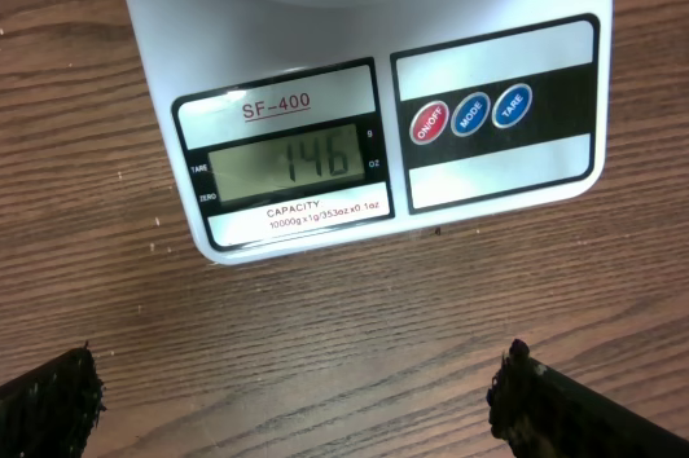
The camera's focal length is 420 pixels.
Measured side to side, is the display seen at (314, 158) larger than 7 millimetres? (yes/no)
yes
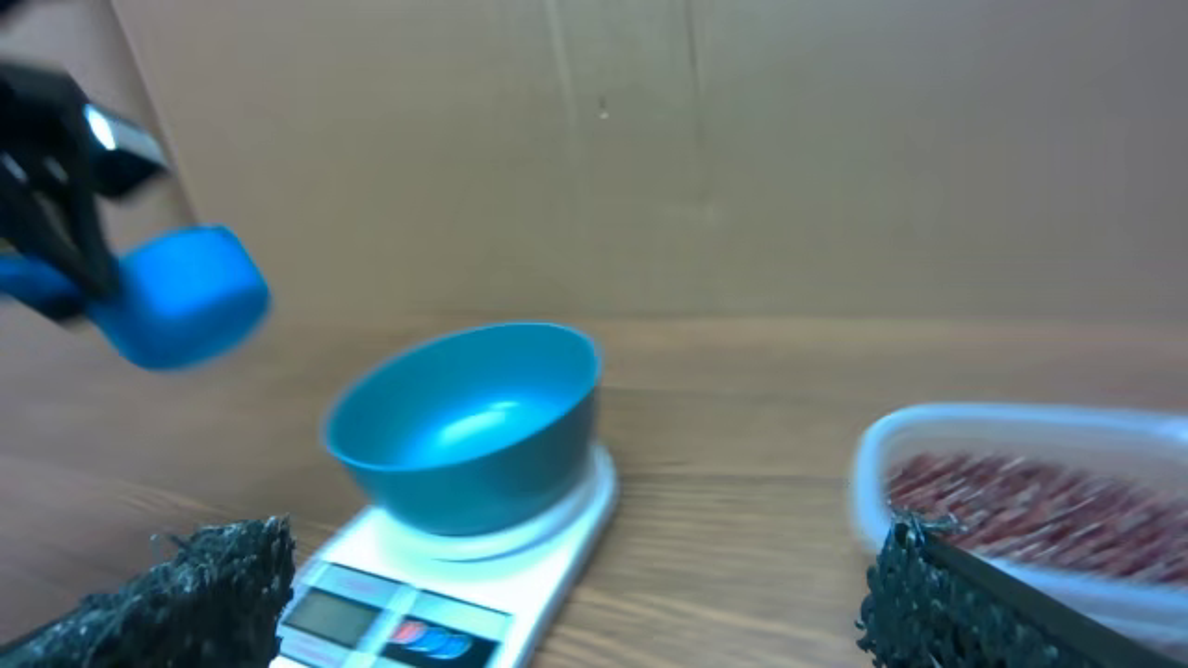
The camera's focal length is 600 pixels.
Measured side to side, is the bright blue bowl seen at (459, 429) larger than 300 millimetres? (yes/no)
no
